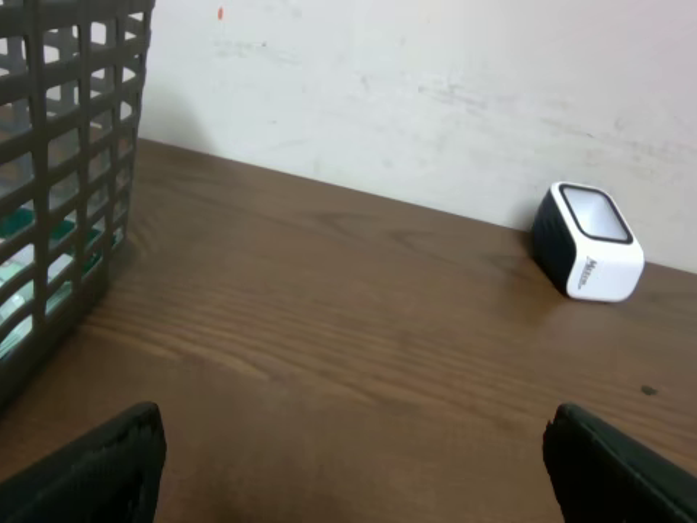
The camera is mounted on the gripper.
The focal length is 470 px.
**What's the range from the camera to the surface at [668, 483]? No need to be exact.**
6 centimeters

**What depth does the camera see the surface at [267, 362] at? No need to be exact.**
33 centimeters

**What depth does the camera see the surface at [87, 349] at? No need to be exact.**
30 centimeters

